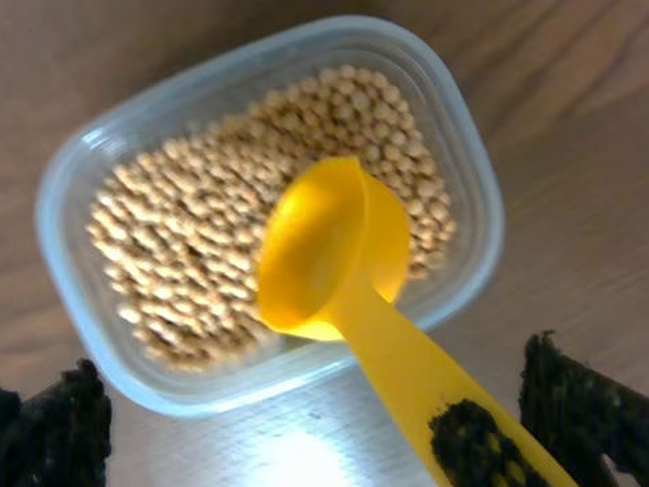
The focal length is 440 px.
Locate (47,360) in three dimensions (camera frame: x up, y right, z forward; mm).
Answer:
(-63, -149, 227)

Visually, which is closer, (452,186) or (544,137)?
(452,186)

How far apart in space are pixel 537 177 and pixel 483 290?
0.065 m

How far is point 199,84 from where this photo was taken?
152 mm

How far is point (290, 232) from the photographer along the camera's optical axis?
0.165 metres

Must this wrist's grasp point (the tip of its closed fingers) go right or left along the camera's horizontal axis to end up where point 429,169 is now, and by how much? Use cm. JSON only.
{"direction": "right", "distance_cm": 4.6}

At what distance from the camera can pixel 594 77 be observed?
9.13 inches

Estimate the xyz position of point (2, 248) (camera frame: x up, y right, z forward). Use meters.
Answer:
(-0.003, -0.171, 0.222)

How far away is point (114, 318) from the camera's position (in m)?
0.163

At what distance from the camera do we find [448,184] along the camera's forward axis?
17.3 cm

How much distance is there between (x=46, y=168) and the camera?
0.220 meters

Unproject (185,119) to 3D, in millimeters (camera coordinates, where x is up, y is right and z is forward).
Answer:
(47, -53, 164)

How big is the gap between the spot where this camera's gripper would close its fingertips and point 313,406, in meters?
0.152

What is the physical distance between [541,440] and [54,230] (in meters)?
0.160

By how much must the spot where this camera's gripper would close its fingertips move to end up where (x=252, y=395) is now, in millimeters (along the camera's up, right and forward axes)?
(-22, -22, 66)

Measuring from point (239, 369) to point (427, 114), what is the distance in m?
0.121

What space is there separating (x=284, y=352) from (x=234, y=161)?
8.1cm

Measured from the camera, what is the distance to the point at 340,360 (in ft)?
0.538

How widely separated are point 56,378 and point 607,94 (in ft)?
1.076

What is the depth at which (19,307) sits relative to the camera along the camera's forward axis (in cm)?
22.5

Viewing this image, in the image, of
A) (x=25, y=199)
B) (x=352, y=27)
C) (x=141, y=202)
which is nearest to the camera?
(x=352, y=27)

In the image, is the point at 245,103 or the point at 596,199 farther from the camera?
the point at 596,199

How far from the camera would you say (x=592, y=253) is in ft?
0.782

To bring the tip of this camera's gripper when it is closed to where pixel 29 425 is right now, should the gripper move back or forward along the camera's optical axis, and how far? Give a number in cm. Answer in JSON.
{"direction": "back", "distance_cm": 2.6}

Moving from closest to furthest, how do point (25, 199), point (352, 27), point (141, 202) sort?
1. point (352, 27)
2. point (141, 202)
3. point (25, 199)

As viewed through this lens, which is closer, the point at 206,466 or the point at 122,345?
the point at 122,345

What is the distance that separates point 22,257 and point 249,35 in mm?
167
